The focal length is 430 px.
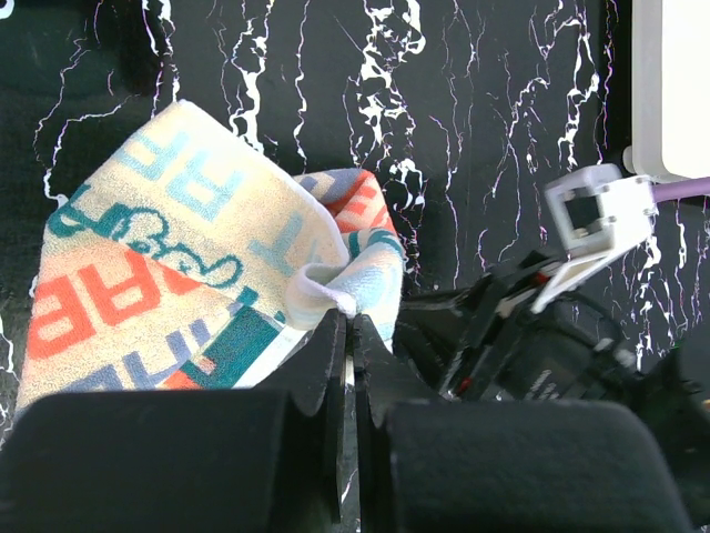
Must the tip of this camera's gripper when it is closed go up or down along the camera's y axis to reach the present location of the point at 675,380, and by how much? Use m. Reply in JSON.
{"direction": "down", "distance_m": 0.021}

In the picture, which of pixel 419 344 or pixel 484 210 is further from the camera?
pixel 484 210

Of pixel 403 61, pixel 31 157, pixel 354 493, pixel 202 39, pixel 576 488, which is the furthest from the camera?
pixel 403 61

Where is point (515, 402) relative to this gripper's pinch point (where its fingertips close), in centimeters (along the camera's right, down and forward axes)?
(1.5, -0.9, -11.5)

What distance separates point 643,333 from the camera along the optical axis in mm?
463

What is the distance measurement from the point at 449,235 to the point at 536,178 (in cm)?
11.7

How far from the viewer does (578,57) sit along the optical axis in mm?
443

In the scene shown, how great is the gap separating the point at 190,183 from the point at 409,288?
18.5cm

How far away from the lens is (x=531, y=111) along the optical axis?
414 mm

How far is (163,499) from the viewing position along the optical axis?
2.9 cm

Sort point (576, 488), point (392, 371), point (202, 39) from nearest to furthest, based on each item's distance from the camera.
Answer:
point (576, 488), point (392, 371), point (202, 39)

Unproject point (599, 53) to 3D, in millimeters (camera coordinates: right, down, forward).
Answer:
(259, -231, 455)

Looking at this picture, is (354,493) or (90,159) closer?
(90,159)

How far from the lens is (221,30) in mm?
304

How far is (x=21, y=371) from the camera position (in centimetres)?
25.2

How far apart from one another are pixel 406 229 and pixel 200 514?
0.33m

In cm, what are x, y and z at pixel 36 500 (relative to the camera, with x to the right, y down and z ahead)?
(-2.2, 1.6, 2.9)

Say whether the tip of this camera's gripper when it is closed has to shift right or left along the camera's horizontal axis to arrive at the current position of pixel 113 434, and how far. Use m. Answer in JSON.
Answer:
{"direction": "left", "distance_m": 0.016}

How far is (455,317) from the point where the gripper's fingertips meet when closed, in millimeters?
124

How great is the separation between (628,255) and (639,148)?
111 mm

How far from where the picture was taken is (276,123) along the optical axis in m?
0.32

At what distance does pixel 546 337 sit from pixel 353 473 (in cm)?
18.8

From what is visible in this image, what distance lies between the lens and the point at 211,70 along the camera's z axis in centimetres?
30.1

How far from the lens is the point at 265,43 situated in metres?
0.32

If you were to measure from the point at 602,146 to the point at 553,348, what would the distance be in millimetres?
322

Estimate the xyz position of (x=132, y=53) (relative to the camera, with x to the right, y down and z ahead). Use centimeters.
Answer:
(-14.8, -14.3, 28.2)
